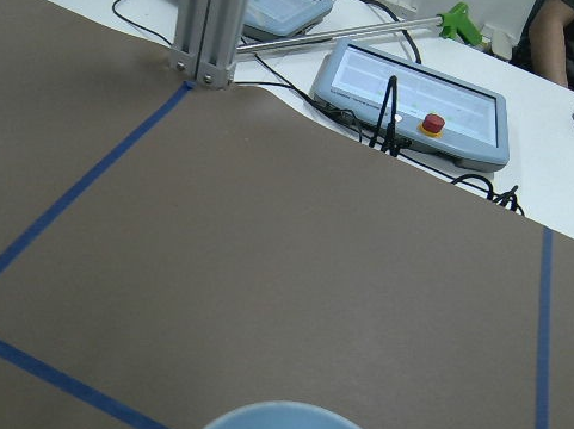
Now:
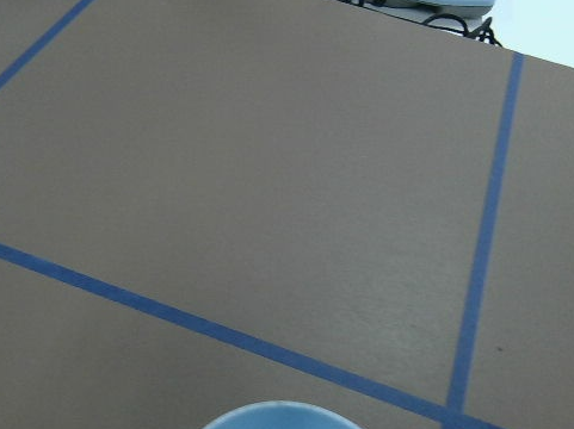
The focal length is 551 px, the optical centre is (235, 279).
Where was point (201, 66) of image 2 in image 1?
[266, 203]
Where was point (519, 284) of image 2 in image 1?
out of view
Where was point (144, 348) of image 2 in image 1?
out of view
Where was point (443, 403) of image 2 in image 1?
out of view
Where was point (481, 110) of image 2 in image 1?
[520, 281]
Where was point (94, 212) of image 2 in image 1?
[169, 353]
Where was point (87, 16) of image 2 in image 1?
[157, 136]
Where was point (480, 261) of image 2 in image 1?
out of view
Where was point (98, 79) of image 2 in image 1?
[169, 205]
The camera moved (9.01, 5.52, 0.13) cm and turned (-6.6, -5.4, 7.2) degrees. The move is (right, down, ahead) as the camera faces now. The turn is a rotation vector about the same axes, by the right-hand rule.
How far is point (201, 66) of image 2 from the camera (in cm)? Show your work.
Match in image 1: (266, 203)
Lens distortion: small
Without the rotation = (266, 203) rotated by (6.6, 5.4, -7.2) degrees = (306, 129)
Shift in x = 306 - 201 = 105 px
Pixels from centre = 306 - 235 = 71 px
Depth = (focal length × move right - pixels from centre × move ahead) / shift = (551 × 9.01 - 71 × 0.13) / 105 = (4964.51 - 9.23) / 105 = 4955.28 / 105 = 47.2 cm
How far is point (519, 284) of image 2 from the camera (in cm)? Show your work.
Match in image 1: out of view, so can't triangulate
Depth by eye ≈ 36.6 cm
